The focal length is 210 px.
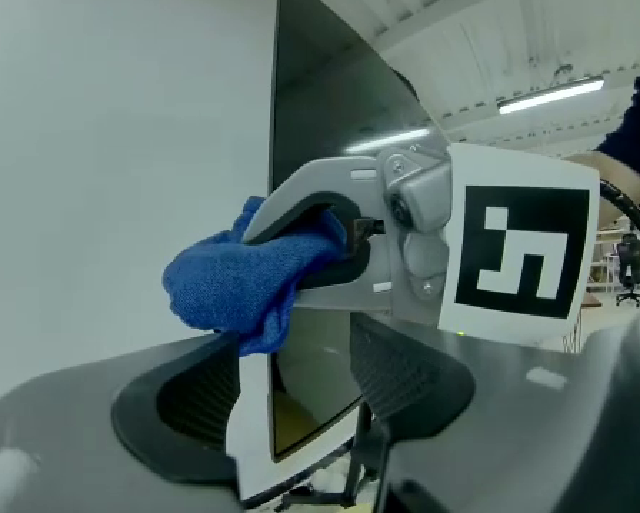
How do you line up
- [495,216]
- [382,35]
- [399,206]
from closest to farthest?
[495,216], [399,206], [382,35]

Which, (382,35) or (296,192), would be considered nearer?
(296,192)

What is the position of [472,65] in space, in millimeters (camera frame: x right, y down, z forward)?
(1565, -1747, 1374)

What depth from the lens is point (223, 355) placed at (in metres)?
0.08

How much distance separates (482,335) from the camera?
0.09 meters

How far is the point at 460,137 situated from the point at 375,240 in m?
4.09

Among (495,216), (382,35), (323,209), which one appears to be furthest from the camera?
(382,35)

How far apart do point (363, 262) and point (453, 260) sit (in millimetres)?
59

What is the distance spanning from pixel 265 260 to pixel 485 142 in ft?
14.97

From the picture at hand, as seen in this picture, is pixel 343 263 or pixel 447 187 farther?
pixel 343 263

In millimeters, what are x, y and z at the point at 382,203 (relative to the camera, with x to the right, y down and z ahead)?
(36, -30, 120)

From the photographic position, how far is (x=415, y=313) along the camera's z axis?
0.13m

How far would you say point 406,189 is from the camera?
0.316 feet

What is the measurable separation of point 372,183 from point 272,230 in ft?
0.25

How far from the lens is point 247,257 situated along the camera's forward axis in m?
0.14

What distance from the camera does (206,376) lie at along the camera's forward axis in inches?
2.69

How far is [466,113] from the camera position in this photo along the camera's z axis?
2176 mm

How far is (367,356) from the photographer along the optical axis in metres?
0.10

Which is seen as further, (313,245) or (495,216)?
(313,245)

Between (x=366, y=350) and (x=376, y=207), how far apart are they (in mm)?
77

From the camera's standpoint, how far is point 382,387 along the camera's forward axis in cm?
8.8

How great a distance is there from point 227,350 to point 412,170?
4.85 inches

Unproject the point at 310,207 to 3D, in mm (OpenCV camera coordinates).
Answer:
(-6, -32, 140)
